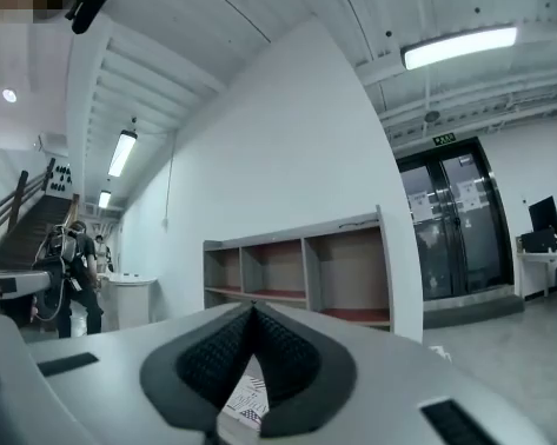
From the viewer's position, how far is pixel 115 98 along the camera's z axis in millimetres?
1290

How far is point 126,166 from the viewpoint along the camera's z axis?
2572mm

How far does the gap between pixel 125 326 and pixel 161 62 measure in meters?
2.412

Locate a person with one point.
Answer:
(70, 276)

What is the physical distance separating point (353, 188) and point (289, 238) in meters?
0.322

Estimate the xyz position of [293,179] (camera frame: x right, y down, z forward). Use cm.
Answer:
(7.6, -20.7, 84.9)

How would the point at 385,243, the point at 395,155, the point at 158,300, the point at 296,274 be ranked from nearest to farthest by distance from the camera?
1. the point at 385,243
2. the point at 296,274
3. the point at 158,300
4. the point at 395,155

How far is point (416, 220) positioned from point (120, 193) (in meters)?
6.590

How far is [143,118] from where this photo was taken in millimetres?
1712

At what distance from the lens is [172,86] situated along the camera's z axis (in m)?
1.416

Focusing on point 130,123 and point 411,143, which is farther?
point 411,143

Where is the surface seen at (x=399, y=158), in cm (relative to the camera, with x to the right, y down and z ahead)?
(234.8, -119.6, 302.2)

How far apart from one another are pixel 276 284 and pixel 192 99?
7.065 ft

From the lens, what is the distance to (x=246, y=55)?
4.132 ft

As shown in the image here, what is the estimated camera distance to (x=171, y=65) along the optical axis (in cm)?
104.2

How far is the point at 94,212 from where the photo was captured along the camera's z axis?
3.565 meters

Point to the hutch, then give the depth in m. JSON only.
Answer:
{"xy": [298, 271], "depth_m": 0.767}

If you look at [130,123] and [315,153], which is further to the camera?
[130,123]

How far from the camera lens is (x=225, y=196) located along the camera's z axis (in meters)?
1.141
